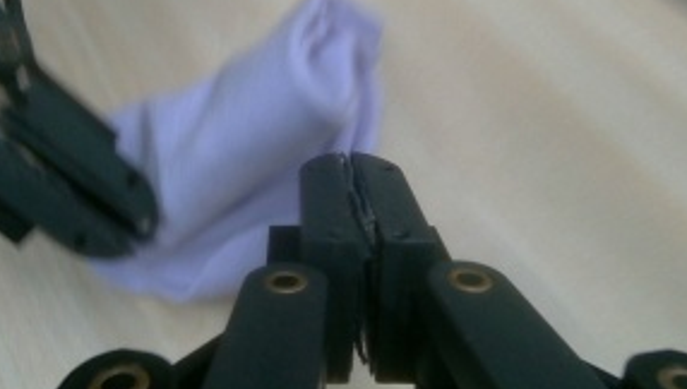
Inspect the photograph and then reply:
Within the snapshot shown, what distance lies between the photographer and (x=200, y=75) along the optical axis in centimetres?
16.4

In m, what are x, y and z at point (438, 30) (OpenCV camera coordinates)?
(0.031, -0.054, 0.171)

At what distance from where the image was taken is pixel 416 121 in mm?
158

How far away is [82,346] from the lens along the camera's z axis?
133 mm

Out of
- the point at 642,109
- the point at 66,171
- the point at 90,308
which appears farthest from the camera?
the point at 642,109

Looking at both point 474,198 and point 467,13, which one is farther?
point 467,13

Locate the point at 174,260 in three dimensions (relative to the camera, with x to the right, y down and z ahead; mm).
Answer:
(-43, 17, 129)

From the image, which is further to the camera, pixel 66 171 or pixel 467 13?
pixel 467 13

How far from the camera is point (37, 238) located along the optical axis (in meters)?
0.143

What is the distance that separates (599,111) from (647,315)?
0.059 metres

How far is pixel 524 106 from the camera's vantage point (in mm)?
160

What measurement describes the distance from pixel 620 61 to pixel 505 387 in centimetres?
15.1

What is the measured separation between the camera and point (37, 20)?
0.172m

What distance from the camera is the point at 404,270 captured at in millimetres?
70

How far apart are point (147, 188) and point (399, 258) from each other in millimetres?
62

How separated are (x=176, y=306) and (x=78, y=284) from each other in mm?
29

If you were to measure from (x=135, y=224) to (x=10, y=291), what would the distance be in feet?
0.188

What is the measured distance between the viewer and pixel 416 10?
174 millimetres

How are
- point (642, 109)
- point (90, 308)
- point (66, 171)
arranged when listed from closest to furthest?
point (66, 171), point (90, 308), point (642, 109)

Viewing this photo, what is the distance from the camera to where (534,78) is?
0.538ft

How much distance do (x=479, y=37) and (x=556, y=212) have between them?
6.1 centimetres

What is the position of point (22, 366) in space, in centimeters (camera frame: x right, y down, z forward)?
(-8.3, 4.5, 13.0)
